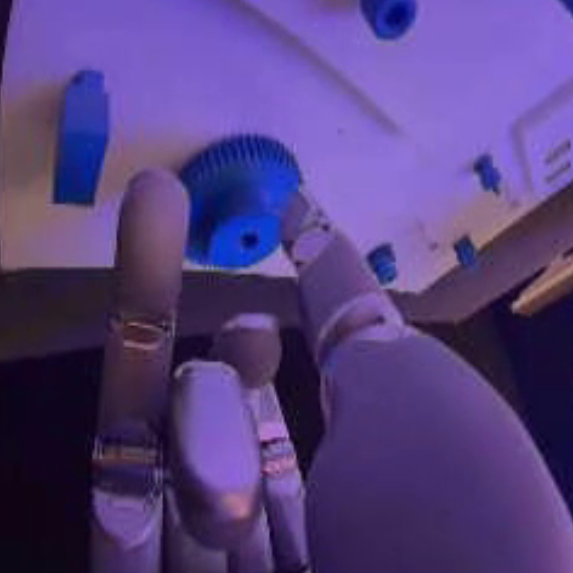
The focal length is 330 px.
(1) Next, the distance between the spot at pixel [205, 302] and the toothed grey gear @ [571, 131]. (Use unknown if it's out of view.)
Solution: unknown
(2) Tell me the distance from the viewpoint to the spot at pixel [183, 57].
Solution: Around 9.1 cm
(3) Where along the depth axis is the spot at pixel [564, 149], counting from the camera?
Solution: Around 18.4 cm
